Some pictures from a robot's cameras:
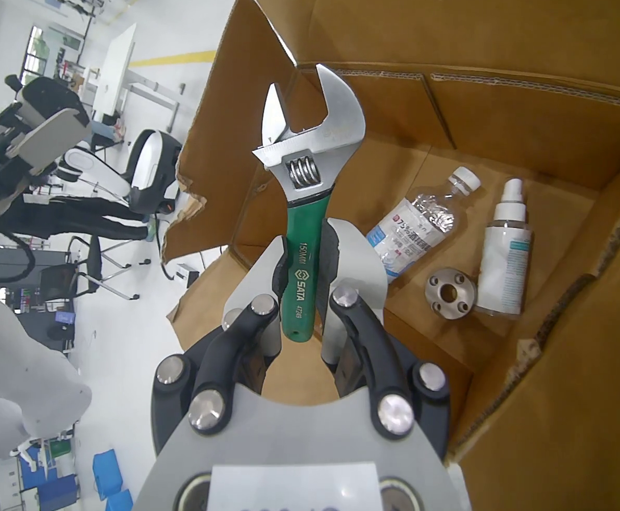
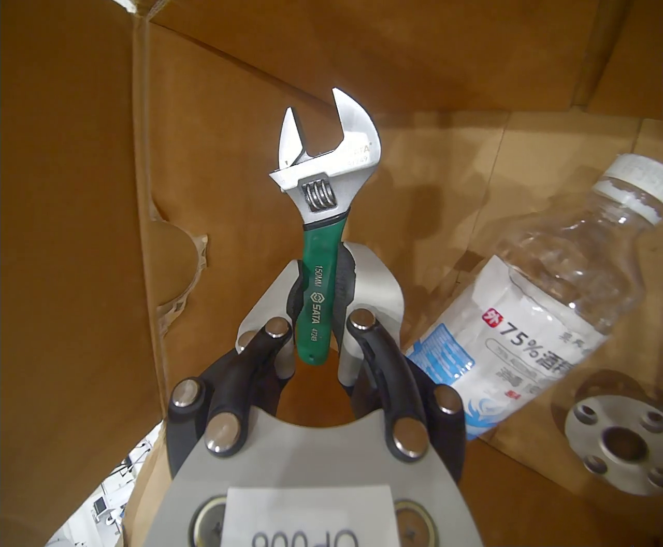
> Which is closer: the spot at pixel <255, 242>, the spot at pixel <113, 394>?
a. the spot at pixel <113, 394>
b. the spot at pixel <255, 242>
a.
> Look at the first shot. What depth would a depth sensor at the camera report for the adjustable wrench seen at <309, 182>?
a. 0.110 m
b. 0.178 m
a.
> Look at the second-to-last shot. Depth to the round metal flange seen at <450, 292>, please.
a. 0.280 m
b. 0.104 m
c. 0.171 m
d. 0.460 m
a.
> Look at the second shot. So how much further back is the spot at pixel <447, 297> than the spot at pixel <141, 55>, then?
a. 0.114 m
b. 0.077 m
b.
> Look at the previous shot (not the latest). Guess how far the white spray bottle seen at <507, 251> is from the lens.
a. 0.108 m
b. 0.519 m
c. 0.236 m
c.
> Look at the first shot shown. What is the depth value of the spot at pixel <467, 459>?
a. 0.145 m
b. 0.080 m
a.
